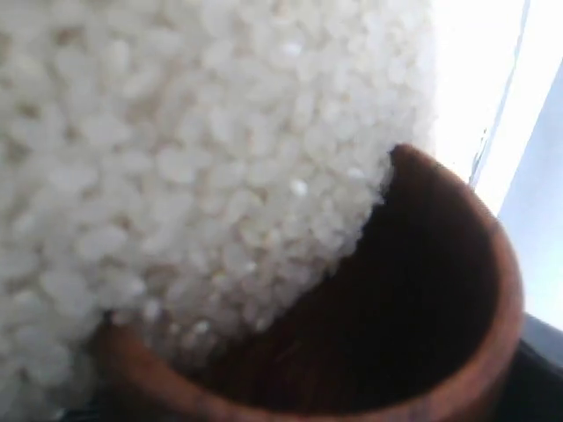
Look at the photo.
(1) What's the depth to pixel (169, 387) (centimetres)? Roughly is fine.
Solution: 6 cm
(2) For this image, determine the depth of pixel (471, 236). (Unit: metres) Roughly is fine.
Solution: 0.09 m
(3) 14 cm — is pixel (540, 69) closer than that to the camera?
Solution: No
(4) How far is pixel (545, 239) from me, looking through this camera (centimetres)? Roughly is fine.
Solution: 38 cm
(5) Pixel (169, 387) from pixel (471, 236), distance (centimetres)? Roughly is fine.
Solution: 6 cm
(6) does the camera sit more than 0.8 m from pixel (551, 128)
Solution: No
